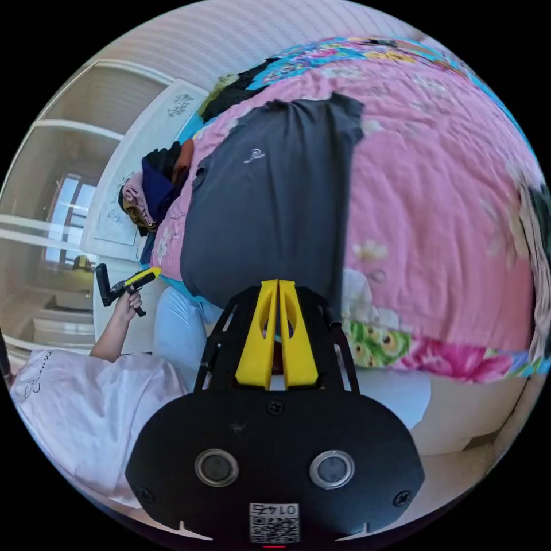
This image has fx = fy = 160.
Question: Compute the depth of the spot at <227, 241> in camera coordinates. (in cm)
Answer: 30.1cm

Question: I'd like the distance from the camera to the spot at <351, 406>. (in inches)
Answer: 1.7in

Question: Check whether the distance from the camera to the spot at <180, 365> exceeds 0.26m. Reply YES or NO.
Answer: YES

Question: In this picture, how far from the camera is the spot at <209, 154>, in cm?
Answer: 41.2cm

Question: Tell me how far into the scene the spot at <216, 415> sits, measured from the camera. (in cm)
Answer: 4.0cm

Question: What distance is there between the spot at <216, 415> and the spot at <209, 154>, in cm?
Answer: 63.3cm

